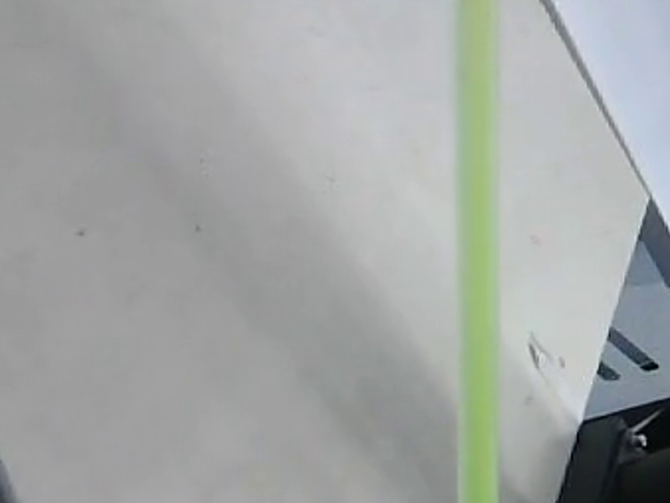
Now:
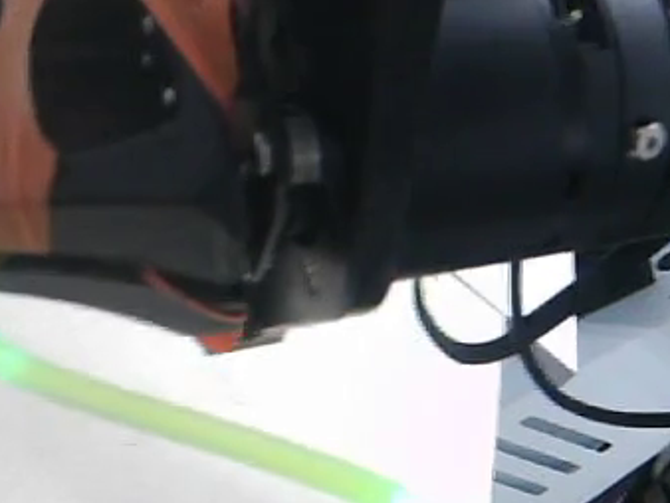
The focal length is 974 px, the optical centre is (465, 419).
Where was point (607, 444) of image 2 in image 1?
[657, 364]
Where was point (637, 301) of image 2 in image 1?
out of view
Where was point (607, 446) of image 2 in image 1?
[656, 366]
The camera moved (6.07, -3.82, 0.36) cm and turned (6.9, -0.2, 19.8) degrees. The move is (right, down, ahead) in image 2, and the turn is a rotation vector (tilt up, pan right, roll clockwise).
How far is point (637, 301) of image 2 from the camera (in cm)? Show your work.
Match in image 1: out of view, so can't triangulate
Estimated depth ≈ 134.0 cm
